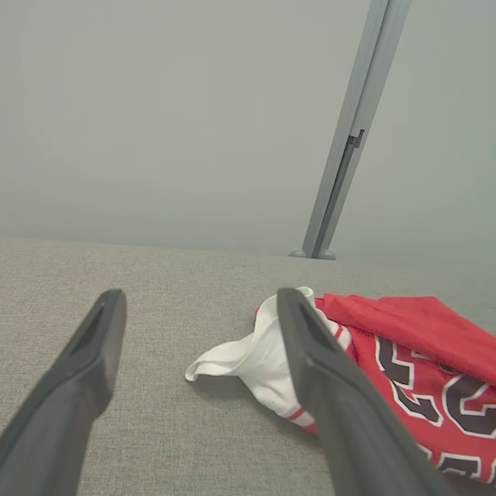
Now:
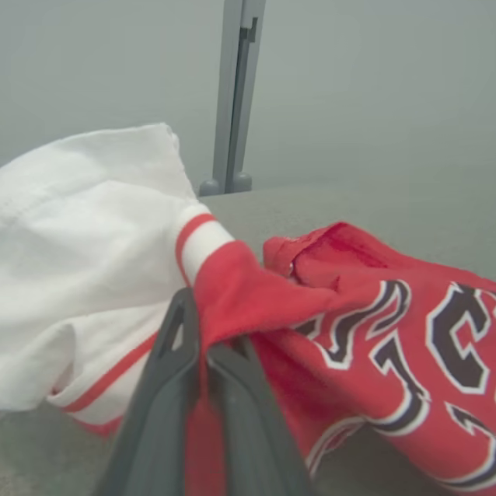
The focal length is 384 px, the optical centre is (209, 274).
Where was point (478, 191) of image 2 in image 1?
out of view
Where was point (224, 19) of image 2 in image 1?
[336, 127]
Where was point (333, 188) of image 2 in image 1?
[410, 270]
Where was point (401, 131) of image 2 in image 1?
[483, 241]
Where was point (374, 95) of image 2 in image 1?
[460, 205]
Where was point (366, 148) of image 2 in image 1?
[447, 251]
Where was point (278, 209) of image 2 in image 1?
[360, 275]
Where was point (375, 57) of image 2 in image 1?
[464, 173]
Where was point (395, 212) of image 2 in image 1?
[462, 297]
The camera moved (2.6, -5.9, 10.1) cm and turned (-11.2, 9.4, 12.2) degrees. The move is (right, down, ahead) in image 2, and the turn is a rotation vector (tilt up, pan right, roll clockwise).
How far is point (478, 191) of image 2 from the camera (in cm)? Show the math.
In image 1: out of view, so can't triangulate
Estimated depth ≈ 46.4 cm
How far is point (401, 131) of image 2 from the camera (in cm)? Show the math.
In image 1: (483, 241)
Lens distortion: too large to triangulate
Estimated depth ≈ 81.3 cm
